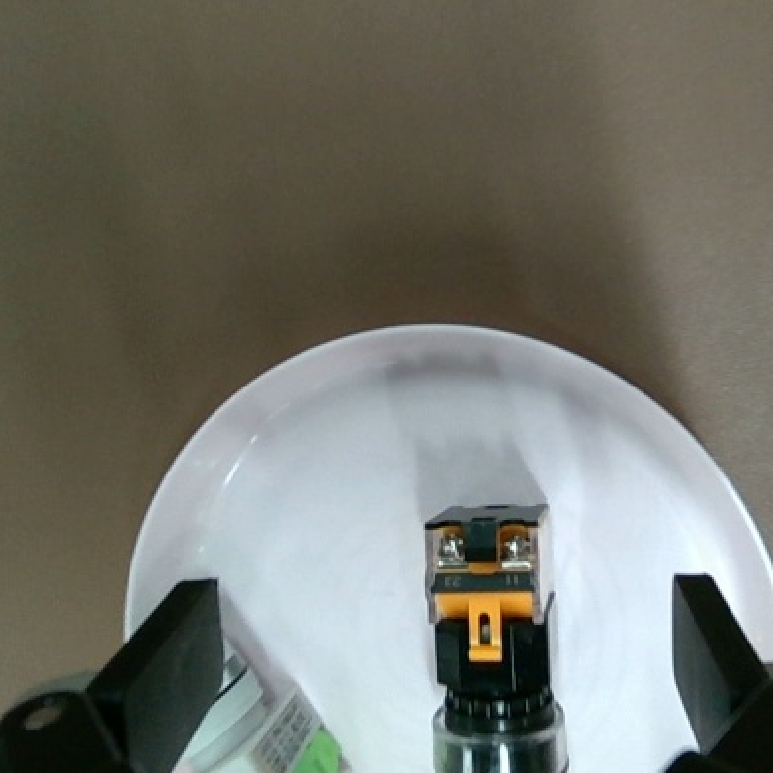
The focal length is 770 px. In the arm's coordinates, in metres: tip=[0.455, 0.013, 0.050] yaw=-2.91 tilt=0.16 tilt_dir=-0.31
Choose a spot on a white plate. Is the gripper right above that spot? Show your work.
White plate: at (301, 495)
Going straight down, the gripper lands at: (468, 543)
Offset right in the image ~ -0.056 m
Offset up in the image ~ 0.003 m
Image right, in the arm's axes = (cos(yaw), sin(yaw)) = (cos(-2.91), sin(-2.91)) = (-0.973, -0.230)
Image up, in the arm's axes = (-sin(yaw), cos(yaw)) = (0.230, -0.973)
Move = offset right * image right + offset up * image up = -0.056 * (-0.973, -0.230) + 0.003 * (0.230, -0.973) = (0.055, 0.010) m
New position = tip + move = (0.455, 0.013) + (0.055, 0.010) = (0.510, 0.023) m
Length of the move = sqrt(0.055**2 + 0.010**2) = 0.056 m
Lined up (within 0.02 m)? 0.056 >= 0.02, so no
